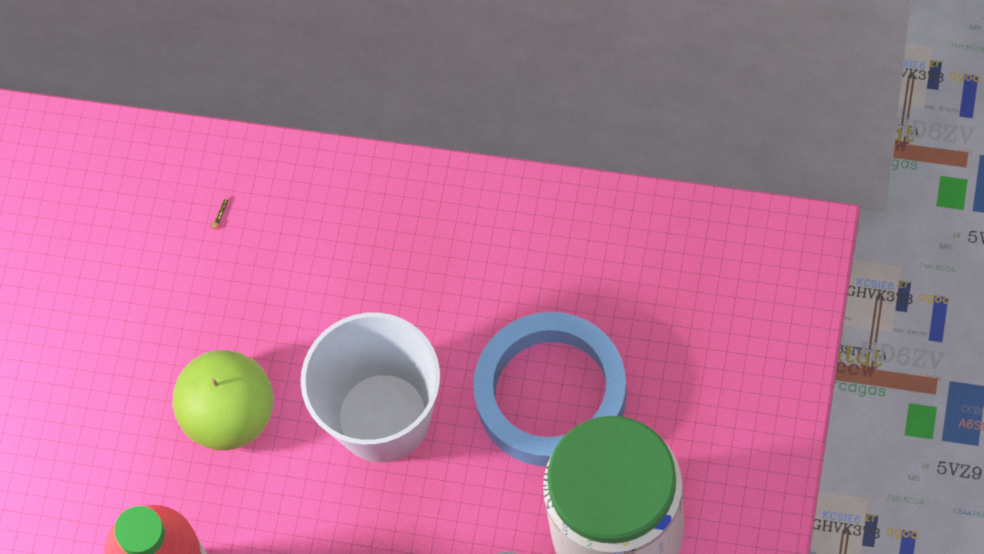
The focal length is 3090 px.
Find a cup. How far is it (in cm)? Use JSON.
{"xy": [372, 385], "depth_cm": 209.6}
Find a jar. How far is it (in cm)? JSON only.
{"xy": [614, 490], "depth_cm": 193.5}
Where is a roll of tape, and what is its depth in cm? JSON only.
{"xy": [523, 339], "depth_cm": 208.5}
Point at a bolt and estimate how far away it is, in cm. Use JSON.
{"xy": [218, 217], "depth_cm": 214.9}
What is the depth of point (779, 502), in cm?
204.9
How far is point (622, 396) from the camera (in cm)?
205.9
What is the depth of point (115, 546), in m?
1.944
